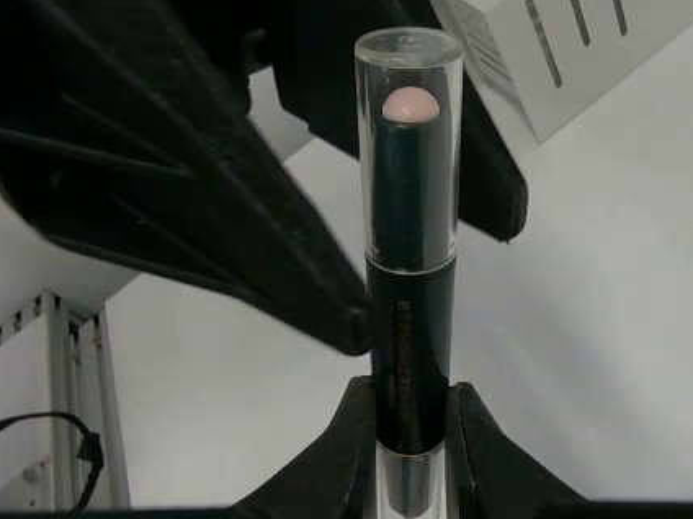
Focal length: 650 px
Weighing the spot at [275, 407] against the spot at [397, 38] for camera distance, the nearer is the spot at [397, 38].
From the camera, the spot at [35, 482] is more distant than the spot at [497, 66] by four inches.
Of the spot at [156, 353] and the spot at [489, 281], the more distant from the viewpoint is the spot at [156, 353].
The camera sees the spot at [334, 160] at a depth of twenty-five inches.
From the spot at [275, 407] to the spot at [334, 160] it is ten inches.
